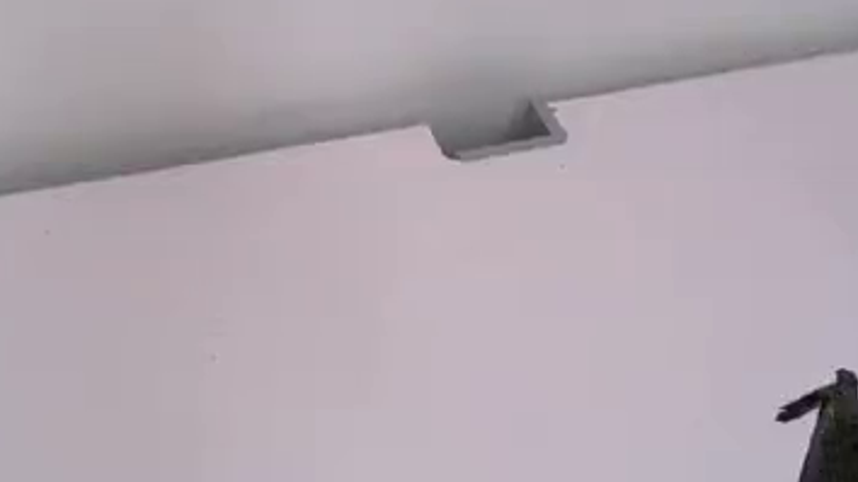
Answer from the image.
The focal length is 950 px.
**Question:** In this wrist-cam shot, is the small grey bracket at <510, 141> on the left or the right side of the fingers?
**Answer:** Right

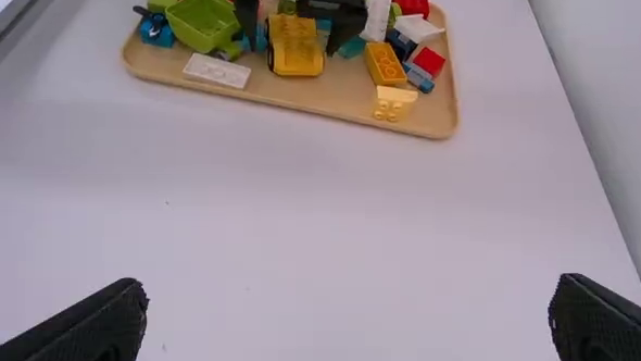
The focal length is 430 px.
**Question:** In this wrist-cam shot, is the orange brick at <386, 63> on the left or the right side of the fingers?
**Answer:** Right

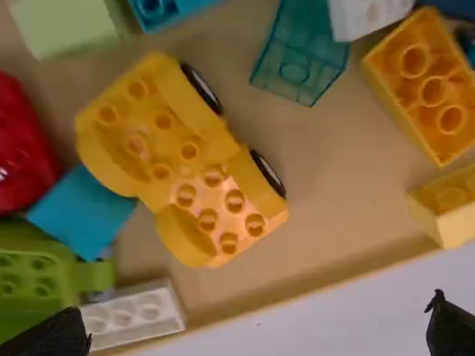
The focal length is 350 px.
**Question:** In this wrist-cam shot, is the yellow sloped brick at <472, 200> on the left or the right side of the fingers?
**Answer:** Right

